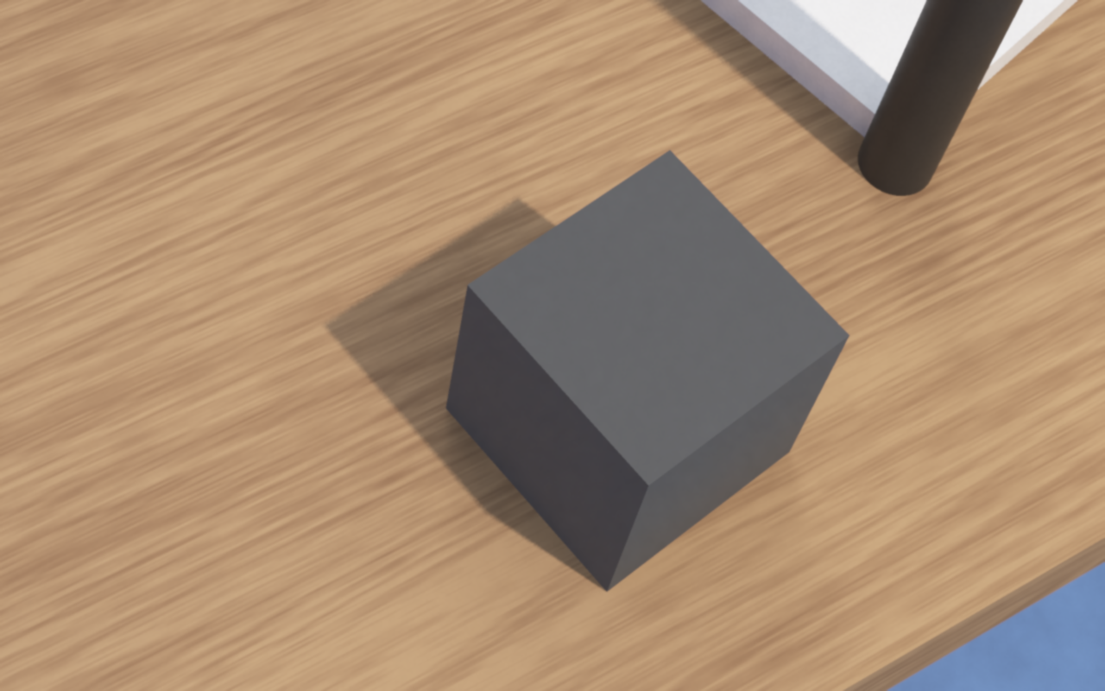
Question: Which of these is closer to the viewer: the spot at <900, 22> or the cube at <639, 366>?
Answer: The cube at <639, 366>

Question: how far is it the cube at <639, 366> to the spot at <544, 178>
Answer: Approx. 8.0 cm

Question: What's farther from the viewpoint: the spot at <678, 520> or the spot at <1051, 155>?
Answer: The spot at <1051, 155>

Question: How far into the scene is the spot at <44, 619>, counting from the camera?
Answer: Approx. 36.1 cm

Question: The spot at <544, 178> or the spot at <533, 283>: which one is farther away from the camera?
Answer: The spot at <544, 178>

